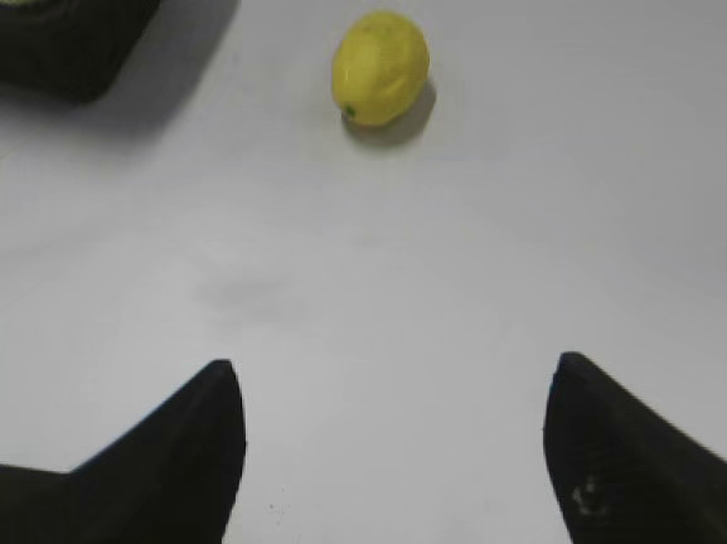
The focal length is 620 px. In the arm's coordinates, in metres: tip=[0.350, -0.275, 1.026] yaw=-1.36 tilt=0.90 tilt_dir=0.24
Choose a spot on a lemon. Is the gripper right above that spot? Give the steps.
Lemon: at (379, 64)
Spot straight below the gripper: (410, 529)
Error right in the picture ≈ -0.014 m
Error up in the picture ≈ 0.266 m
Picture right, in the arm's axes = (cos(yaw), sin(yaw)) = (cos(-1.36), sin(-1.36)) = (0.209, -0.978)
Picture up, in the arm's axes = (-sin(yaw), cos(yaw)) = (0.978, 0.209)
Move = error right × picture right + error up × picture up = -0.014 × (0.209, -0.978) + 0.266 × (0.978, 0.209) = (0.257, 0.069) m
Target = tip + move = (0.350, -0.275) + (0.257, 0.069) = (0.607, -0.206) m
Distance to move = √(0.257² + 0.069²) = 0.266 m
Lined up (within 0.02 m)? 0.266 ≥ 0.02, so no
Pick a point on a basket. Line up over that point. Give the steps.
Basket: at (64, 57)
Spot straight below the gripper: (410, 529)
Error right in the picture ≈ -0.204 m
Error up in the picture ≈ 0.262 m
Picture right, in the arm's axes = (cos(yaw), sin(yaw)) = (cos(-1.36), sin(-1.36)) = (0.209, -0.978)
Picture up, in the arm's axes = (-sin(yaw), cos(yaw)) = (0.978, 0.209)
Move = error right × picture right + error up × picture up = -0.204 × (0.209, -0.978) + 0.262 × (0.978, 0.209) = (0.214, 0.254) m
Target = tip + move = (0.350, -0.275) + (0.214, 0.254) = (0.564, -0.021) m
Distance to move = √(0.214² + 0.254²) = 0.332 m
Lined up before moving (within 0.02 m)? 0.332 ≥ 0.02, so no
